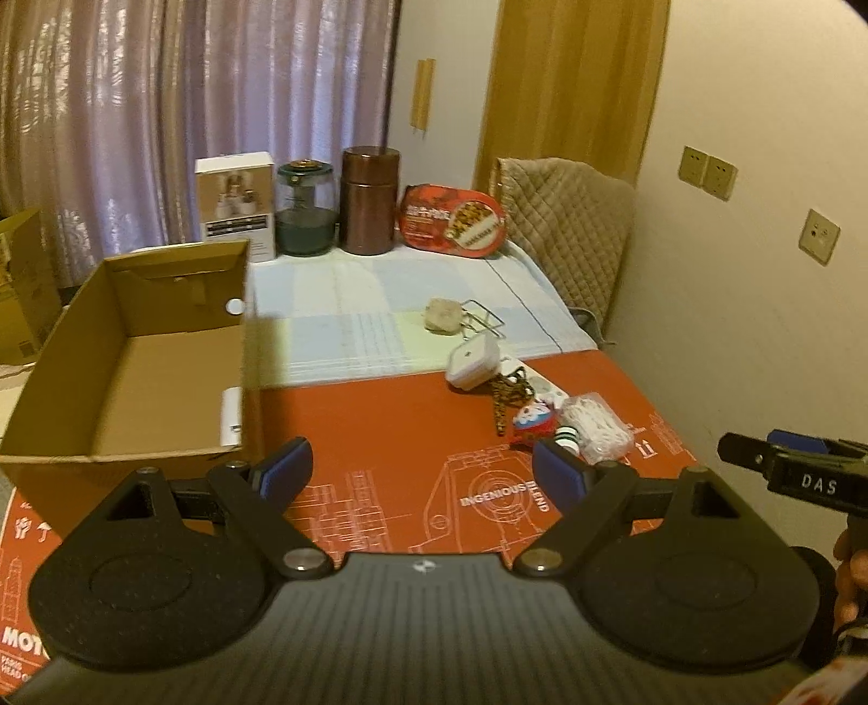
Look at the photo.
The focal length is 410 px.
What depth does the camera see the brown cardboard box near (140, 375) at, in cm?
~41.7 centimeters

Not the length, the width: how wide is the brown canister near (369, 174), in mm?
~103 millimeters

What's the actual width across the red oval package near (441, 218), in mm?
~127 millimeters

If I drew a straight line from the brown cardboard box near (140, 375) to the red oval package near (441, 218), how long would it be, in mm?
~586 millimeters

